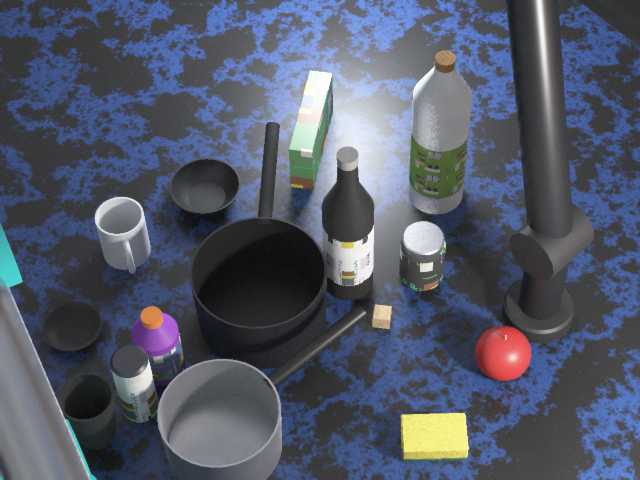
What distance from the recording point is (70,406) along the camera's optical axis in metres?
1.908

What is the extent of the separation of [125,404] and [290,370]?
24.1 cm

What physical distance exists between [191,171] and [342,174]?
41.5 cm

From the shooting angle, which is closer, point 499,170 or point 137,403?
point 137,403

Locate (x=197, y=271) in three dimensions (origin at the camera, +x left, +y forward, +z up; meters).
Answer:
(0.182, 2.018, -0.047)

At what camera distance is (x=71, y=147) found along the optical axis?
2277 millimetres

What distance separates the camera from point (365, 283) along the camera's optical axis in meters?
2.060

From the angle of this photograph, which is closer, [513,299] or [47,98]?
[513,299]

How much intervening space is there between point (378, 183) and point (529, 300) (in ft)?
1.189

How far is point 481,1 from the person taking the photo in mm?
2466

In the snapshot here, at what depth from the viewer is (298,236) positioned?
203.7 centimetres

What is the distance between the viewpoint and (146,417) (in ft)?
6.393

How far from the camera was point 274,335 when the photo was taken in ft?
6.356

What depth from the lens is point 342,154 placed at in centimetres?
186.2

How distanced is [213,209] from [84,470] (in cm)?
88.4

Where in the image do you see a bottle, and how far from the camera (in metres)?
[348,231], 1.939 metres

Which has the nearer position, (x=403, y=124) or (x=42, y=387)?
(x=42, y=387)

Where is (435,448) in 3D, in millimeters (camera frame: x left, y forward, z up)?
(-161, 1890, -291)

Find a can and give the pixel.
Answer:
[134,383]
